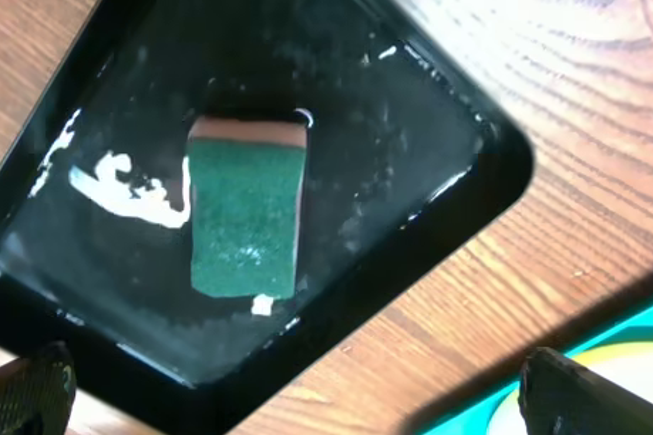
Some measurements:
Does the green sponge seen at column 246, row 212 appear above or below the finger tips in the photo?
above
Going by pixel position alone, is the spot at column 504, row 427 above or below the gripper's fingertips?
below
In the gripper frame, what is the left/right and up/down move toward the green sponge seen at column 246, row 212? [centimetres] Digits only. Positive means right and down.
[-2.4, 2.9]
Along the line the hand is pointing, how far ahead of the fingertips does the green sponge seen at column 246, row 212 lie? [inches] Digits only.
5.1
